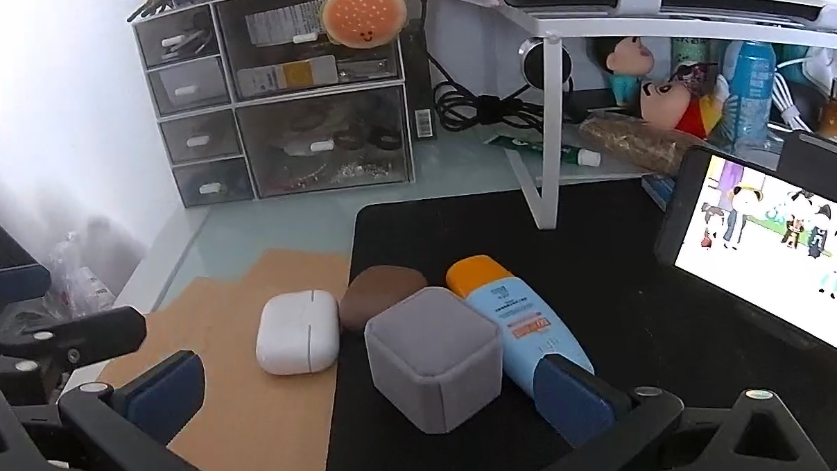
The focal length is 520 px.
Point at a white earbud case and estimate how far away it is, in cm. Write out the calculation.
Pixel: (300, 332)
Edges: (257, 333), (339, 333)
Size in pixels = 339 - 257 = 82 px
Actual size ≈ 4.6 cm
Depth = focal length × actual size / size in pixels = 520 × 4.6 / 82 = 29.2 cm
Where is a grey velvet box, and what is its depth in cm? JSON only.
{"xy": [435, 356], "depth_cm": 21.4}
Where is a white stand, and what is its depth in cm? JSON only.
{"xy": [553, 100], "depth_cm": 30.0}
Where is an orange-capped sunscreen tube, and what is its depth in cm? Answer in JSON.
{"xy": [519, 322], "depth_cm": 24.7}
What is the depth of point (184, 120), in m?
0.42
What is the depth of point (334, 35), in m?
0.36
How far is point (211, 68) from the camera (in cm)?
40.1
